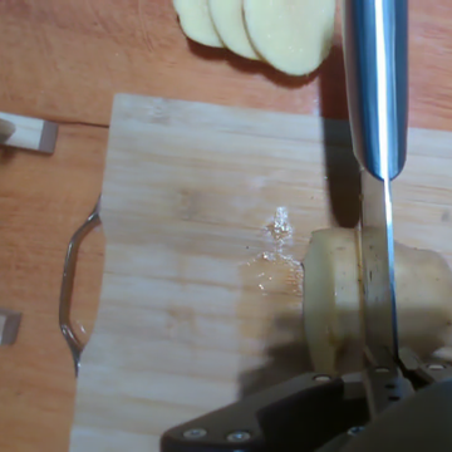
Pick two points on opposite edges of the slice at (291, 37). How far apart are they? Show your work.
Actual span ≈ 5.2 cm
Endpoints: (250, 37), (332, 37)
Span in the image = 332 - 250 = 82 px
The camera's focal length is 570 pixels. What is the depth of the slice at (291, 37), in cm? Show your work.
Distance from the camera = focal length × actual span / span in the image = 570 × 5.2 / 82 = 36.1 cm
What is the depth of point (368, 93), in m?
0.18
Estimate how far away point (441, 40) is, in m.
0.36
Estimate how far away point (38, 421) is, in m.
0.37
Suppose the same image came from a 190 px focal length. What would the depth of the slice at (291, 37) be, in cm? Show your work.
Distance from the camera = focal length × actual span / span in the image = 190 × 5.2 / 82 = 12.0 cm
